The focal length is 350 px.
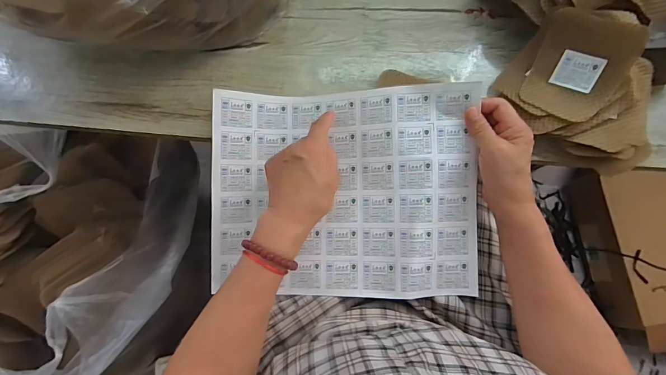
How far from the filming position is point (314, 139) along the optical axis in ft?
1.224

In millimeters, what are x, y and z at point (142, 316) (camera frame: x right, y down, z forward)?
(-300, 203, 554)

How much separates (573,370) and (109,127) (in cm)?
59.6

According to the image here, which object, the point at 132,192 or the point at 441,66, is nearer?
the point at 441,66

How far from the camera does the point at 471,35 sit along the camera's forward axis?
495 mm

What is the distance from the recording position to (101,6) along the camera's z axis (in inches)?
13.03

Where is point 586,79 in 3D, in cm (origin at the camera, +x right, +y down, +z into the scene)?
(30.2, -12.9, 41.9)

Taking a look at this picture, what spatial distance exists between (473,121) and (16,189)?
0.695 metres

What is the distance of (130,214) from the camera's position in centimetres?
61.6

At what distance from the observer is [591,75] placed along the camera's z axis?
1.363 ft

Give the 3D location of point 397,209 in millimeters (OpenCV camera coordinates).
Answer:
(77, 26, 423)

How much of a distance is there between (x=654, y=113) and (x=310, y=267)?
1.650 feet

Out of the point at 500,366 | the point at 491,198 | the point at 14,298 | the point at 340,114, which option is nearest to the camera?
the point at 500,366

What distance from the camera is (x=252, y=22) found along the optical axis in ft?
1.526

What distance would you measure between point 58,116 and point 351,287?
1.487ft

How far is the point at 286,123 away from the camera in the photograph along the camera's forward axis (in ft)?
1.502

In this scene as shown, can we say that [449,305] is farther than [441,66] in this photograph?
No

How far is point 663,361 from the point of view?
34.59 inches

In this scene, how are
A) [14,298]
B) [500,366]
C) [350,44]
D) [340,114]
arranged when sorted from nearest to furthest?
[500,366] → [340,114] → [350,44] → [14,298]

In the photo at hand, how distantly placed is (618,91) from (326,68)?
0.352 m

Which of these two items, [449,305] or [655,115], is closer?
[449,305]

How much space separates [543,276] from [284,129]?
1.109ft

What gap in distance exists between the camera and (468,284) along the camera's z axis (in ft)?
1.384
